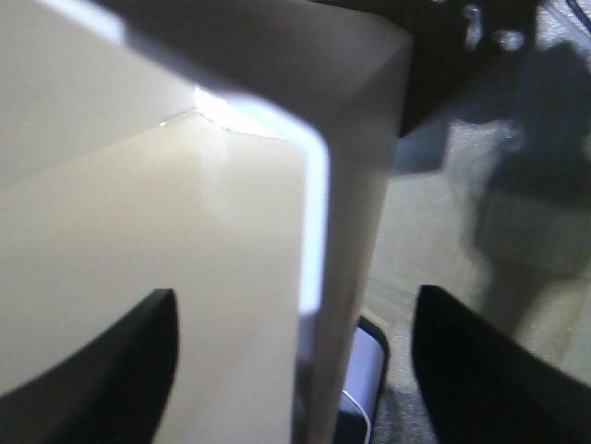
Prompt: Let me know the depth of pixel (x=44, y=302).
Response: That's 27.6 centimeters.

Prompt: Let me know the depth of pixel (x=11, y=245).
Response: That's 32.1 centimeters.

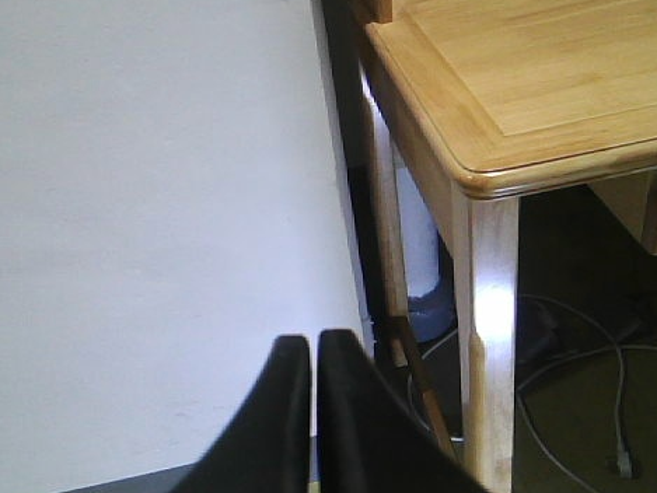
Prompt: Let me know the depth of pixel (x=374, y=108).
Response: That's 97.5 centimeters.

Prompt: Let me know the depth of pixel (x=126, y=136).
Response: That's 73.8 centimeters.

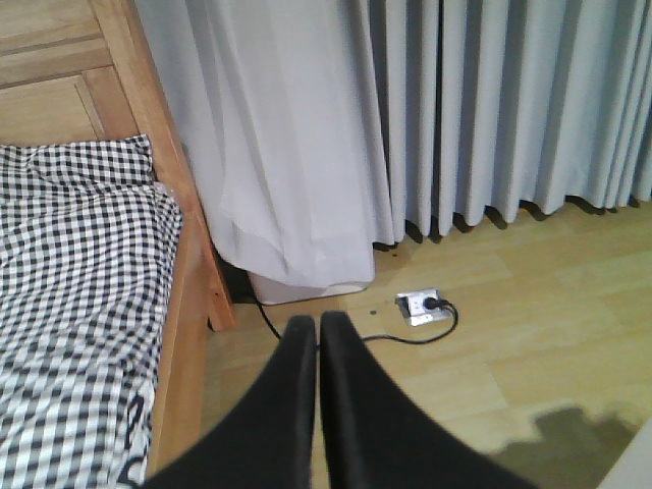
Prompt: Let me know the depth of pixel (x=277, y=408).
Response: That's 7.8 centimeters.

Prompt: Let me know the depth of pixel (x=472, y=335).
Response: That's 127.1 centimeters.

